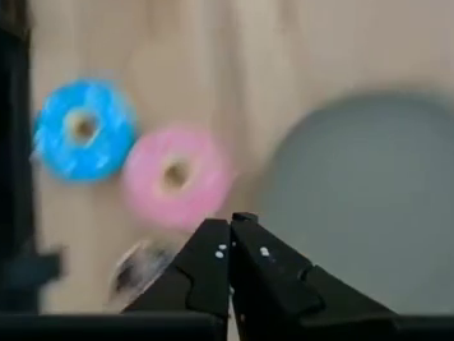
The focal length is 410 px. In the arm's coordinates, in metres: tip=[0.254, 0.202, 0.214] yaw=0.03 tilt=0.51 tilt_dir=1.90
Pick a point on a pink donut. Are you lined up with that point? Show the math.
Pink donut: pixel (177, 176)
Where the gripper would land: (244, 216)
Gap right in the picture ≈ -0.051 m
Gap up in the picture ≈ 0.032 m
Picture right, in the arm's axes = (cos(yaw), sin(yaw)) = (cos(0.03), sin(0.03)) = (1.000, 0.030)
Picture up, in the arm's axes = (-sin(yaw), cos(yaw)) = (-0.030, 1.000)
Move = gap right × picture right + gap up × picture up = -0.051 × (1.000, 0.030) + 0.032 × (-0.030, 1.000) = (-0.052, 0.030) m
Target = tip + move = (0.254, 0.202) + (-0.052, 0.030) = (0.202, 0.232) m
Distance to move = √((-0.052)² + 0.030²) = 0.060 m
Lined up (within 0.02 m)? 0.060 ≥ 0.02, so no
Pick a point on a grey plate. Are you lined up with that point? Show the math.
Grey plate: pixel (398, 199)
Where the gripper would land: (244, 216)
Gap right in the picture ≈ 0.115 m
Gap up in the picture ≈ 0.014 m
Picture right, in the arm's axes = (cos(yaw), sin(yaw)) = (cos(0.03), sin(0.03)) = (1.000, 0.030)
Picture up, in the arm's axes = (-sin(yaw), cos(yaw)) = (-0.030, 1.000)
Move = gap right × picture right + gap up × picture up = 0.115 × (1.000, 0.030) + 0.014 × (-0.030, 1.000) = (0.115, 0.017) m
Target = tip + move = (0.254, 0.202) + (0.115, 0.017) = (0.369, 0.219) m
Distance to move = √(0.115² + 0.017²) = 0.116 m
Lined up (within 0.02 m)? 0.116 ≥ 0.02, so no
